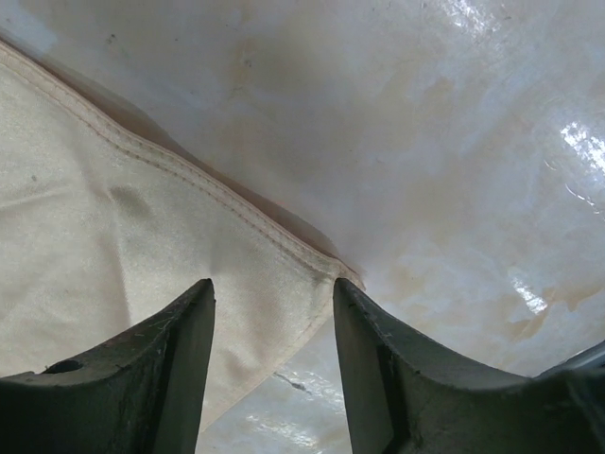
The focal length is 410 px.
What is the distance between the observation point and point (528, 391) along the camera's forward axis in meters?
0.039

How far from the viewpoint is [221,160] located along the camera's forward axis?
0.130 metres

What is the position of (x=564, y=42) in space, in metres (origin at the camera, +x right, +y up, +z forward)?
(0.072, 0.050, 0.114)

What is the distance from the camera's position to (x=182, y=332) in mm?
95

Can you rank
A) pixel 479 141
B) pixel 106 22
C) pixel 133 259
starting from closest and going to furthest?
pixel 106 22
pixel 479 141
pixel 133 259

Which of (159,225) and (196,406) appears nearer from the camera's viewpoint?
(196,406)

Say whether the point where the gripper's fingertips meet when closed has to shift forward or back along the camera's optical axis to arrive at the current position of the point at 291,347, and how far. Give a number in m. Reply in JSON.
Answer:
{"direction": "forward", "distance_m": 0.033}

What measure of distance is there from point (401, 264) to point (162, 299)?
0.314 feet

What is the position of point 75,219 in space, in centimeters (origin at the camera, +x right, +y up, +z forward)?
(-8.0, 0.2, 14.0)

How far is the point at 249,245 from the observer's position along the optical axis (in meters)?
0.149

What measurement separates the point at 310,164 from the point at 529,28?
0.230 feet

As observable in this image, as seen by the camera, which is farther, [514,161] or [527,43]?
[514,161]

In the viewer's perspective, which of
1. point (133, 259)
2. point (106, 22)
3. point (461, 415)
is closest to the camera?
point (461, 415)

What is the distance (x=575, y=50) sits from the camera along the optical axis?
115 mm

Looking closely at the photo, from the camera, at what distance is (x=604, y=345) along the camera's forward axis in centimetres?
18.7

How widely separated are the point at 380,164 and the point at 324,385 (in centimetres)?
11.8

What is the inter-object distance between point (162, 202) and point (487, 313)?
138 millimetres

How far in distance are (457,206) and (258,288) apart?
0.079 metres

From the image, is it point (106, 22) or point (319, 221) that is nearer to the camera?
point (106, 22)

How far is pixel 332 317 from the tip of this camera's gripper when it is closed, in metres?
0.036

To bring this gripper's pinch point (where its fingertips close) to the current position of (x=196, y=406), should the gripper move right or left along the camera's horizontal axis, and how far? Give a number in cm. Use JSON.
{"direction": "left", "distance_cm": 1.9}

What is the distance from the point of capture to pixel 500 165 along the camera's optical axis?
13.5 cm

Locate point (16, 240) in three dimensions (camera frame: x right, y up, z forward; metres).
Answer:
(-0.105, -0.005, 0.144)

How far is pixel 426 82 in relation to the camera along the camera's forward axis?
0.119 meters

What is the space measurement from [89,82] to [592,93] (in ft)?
0.480

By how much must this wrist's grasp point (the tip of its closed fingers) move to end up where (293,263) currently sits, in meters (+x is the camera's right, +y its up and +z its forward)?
(0.007, 0.008, 0.006)

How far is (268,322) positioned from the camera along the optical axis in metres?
0.172
